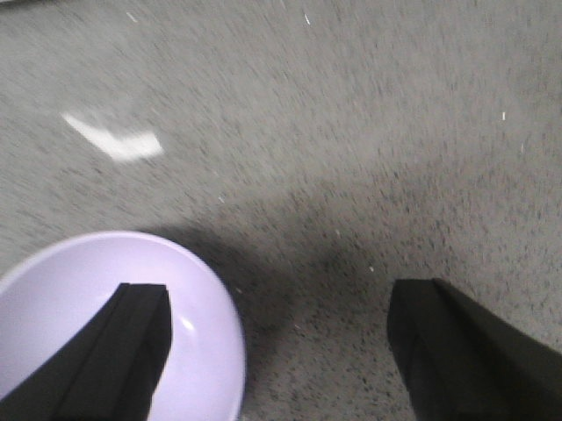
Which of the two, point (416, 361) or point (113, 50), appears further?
point (113, 50)

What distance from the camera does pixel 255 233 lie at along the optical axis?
0.286 meters

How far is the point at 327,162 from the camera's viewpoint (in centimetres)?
30.5

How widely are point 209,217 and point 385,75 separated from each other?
16.9 cm

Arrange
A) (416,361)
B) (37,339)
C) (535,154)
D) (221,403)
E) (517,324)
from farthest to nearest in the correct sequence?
1. (535,154)
2. (517,324)
3. (37,339)
4. (221,403)
5. (416,361)

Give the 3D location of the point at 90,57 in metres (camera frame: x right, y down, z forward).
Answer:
(-0.141, -0.104, 0.328)

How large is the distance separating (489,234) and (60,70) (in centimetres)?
32.4

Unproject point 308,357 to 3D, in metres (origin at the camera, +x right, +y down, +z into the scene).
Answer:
(0.017, 0.097, 0.263)

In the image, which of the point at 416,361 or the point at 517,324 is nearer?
the point at 416,361

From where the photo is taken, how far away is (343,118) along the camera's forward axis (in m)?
0.317

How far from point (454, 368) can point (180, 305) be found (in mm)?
198

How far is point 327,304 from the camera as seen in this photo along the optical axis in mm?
274

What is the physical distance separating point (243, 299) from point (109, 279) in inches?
3.14

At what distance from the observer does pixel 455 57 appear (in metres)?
0.337

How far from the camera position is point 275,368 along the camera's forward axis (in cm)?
26.0

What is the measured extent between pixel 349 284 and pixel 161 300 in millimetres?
194

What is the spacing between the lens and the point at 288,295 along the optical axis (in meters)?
0.275

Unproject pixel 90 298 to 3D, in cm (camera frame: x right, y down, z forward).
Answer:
(-10.7, 5.8, 24.9)

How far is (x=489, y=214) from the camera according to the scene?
0.969ft

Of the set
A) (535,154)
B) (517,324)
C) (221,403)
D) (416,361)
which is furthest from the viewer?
(535,154)

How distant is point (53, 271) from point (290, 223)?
0.461 ft

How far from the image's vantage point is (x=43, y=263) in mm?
224

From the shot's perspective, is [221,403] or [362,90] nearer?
[221,403]
